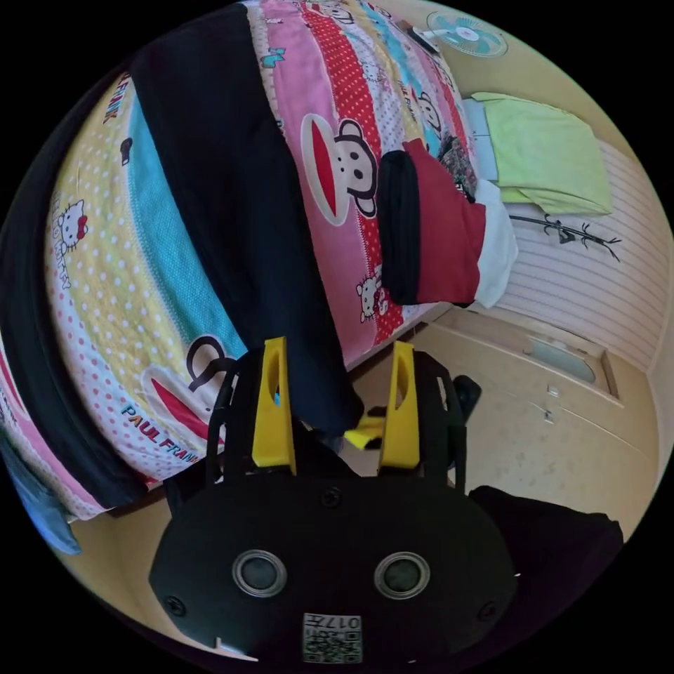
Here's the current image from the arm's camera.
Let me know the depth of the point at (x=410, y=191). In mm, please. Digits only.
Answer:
245
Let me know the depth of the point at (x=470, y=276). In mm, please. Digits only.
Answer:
362
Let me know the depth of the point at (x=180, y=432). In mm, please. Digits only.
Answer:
181
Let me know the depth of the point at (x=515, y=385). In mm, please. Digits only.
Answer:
891
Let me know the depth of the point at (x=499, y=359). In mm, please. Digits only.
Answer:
1084
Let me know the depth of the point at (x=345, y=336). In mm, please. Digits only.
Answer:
316
